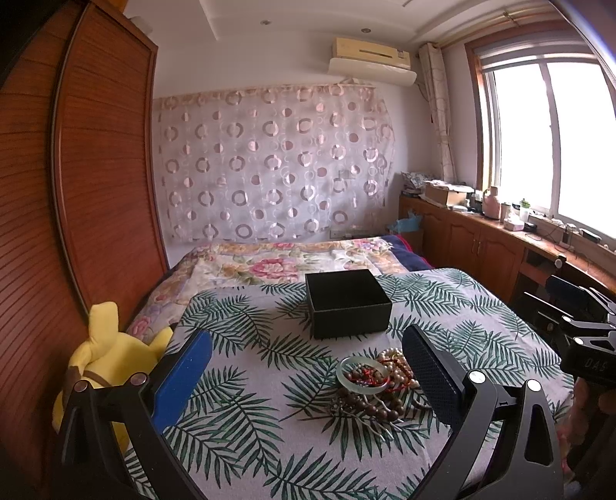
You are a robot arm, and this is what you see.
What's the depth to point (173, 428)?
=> It's about 8 in away.
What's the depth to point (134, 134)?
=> It's about 32 in away.
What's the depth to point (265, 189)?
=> It's about 83 in away.
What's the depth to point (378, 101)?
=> It's about 74 in away.
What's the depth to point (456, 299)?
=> It's about 17 in away.
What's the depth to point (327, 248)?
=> It's about 61 in away.
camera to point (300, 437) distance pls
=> That's 8 in.
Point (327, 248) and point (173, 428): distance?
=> That's roughly 55 in.
